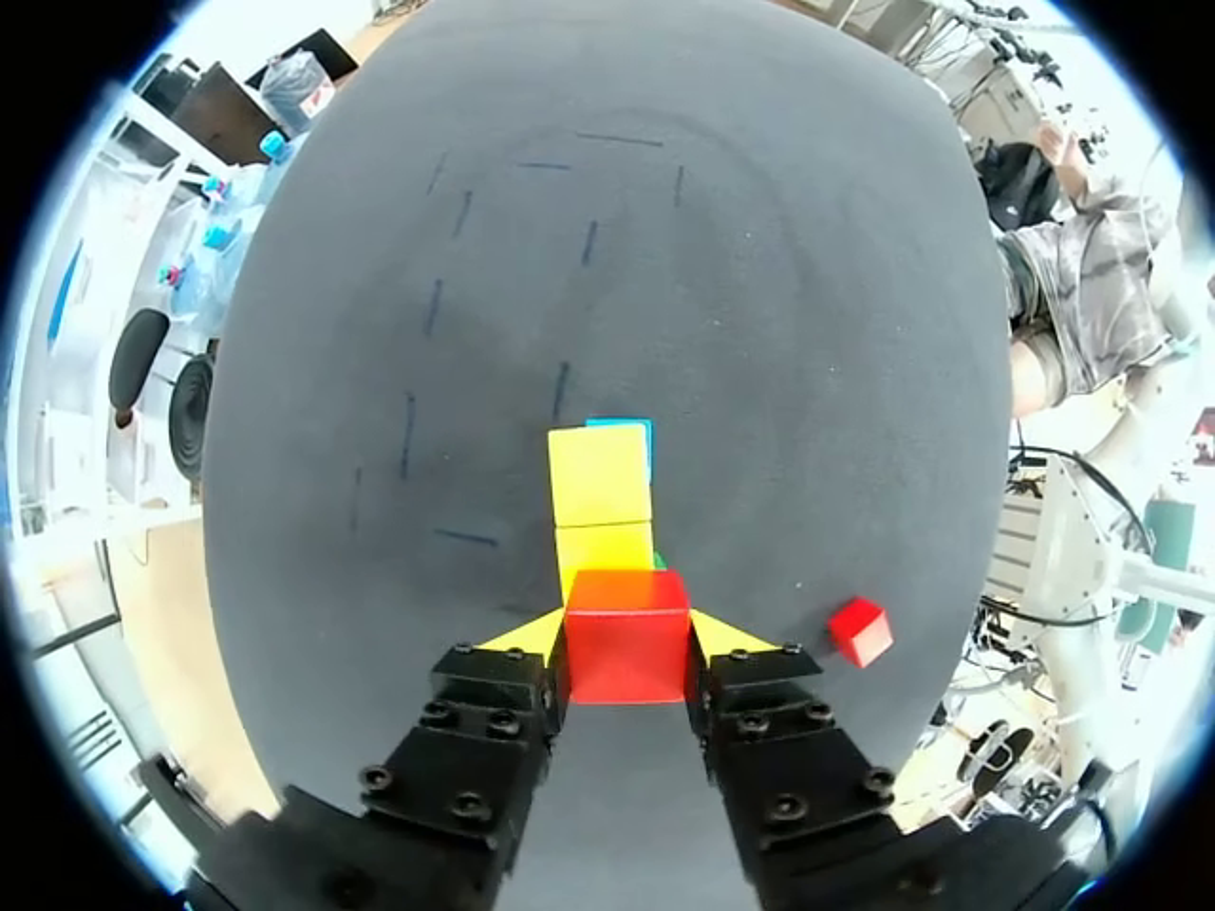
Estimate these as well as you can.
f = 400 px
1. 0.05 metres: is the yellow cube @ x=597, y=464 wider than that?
no
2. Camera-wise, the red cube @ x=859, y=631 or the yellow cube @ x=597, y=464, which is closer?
The yellow cube is closer to the camera.
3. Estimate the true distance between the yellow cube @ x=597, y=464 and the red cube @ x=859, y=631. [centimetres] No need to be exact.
roughly 20 centimetres
